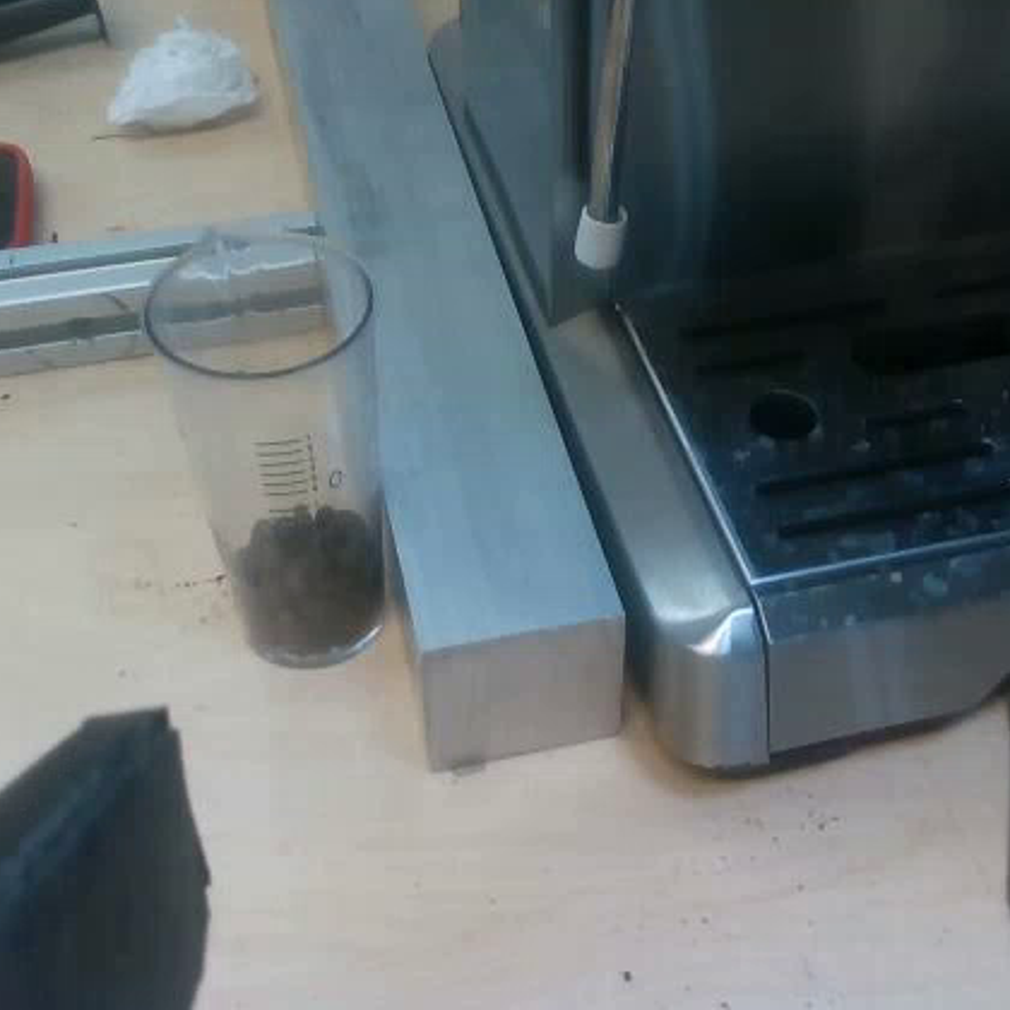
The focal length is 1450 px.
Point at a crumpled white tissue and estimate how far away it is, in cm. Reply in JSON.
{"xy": [183, 78], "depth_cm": 55.9}
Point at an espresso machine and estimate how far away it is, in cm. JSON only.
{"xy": [900, 217], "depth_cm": 43.0}
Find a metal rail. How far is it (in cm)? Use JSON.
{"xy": [10, 301], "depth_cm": 45.8}
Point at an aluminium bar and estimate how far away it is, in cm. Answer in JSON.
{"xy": [443, 410], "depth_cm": 39.6}
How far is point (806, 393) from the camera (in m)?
0.39
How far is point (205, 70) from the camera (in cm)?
56.3
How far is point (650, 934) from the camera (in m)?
0.34
